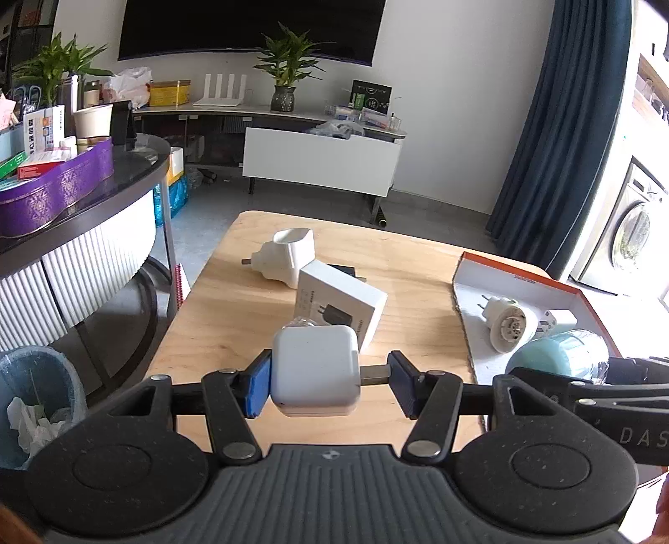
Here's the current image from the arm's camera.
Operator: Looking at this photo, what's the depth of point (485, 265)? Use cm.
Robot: Roughly 38.2 cm from the viewpoint.
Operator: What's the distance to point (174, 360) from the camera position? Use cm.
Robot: Its depth is about 23.4 cm.
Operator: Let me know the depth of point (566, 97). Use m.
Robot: Somewhere near 0.905 m.
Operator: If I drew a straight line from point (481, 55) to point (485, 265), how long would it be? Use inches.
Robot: It's about 58.4 in.
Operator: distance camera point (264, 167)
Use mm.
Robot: Somewhere near 1137 mm.
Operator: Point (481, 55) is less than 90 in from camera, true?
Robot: yes
